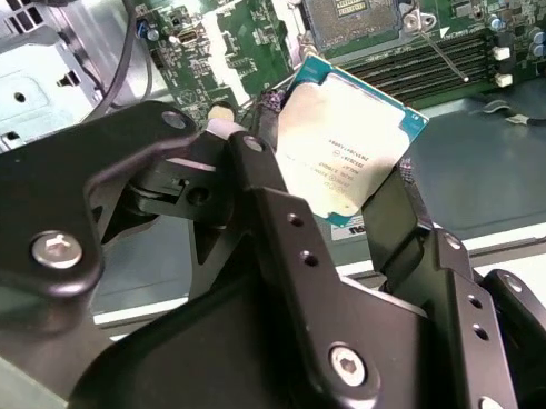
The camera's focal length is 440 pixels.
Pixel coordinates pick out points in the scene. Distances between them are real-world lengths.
Input: What is the distance between the point at x=518, y=89 and the point at x=167, y=281, measured point to point?
Output: 0.27 m
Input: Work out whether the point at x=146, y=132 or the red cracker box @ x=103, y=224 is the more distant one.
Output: This photo doesn't show any red cracker box.
Input: How far from the camera would you say the point at x=220, y=89 is?
Output: 0.32 m
Input: Depth of the cpu @ x=348, y=149 from the viewer?
Output: 0.15 m
